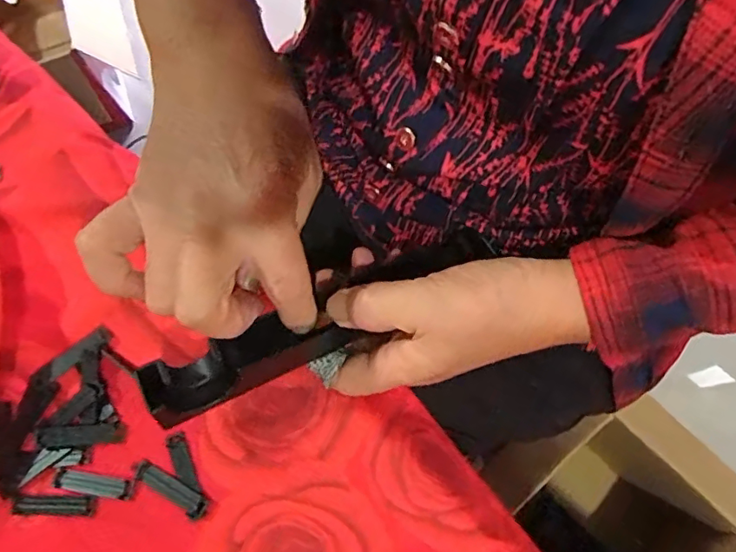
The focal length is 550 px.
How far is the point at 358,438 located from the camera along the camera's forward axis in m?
0.298

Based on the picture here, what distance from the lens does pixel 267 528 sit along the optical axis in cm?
28.5

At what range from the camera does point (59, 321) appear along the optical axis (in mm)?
334

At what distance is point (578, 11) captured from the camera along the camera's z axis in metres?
0.170

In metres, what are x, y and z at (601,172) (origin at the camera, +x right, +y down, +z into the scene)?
(0.095, -0.042, 0.219)

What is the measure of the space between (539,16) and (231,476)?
10.27 inches

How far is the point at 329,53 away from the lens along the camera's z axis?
1.100 ft

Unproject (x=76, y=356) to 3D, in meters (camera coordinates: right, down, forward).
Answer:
(-0.165, 0.046, 0.320)

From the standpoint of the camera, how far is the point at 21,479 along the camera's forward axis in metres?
0.306

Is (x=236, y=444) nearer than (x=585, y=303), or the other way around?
(x=585, y=303)

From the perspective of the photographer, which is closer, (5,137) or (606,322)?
(606,322)

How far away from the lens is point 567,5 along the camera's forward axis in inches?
6.79

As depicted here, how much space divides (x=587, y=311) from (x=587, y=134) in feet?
0.303

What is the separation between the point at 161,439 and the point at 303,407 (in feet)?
0.258

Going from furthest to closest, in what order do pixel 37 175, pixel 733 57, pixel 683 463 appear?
1. pixel 683 463
2. pixel 37 175
3. pixel 733 57

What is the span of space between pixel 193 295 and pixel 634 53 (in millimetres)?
178

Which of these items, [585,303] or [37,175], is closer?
[585,303]

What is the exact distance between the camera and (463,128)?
0.272m

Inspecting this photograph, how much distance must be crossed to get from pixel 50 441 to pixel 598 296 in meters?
0.297

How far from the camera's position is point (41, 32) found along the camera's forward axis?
1104 mm

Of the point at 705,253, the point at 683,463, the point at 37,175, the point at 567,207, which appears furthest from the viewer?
the point at 683,463

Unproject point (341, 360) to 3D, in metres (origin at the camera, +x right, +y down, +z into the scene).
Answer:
(-0.014, 0.046, 0.297)

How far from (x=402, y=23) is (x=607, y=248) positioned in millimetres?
143
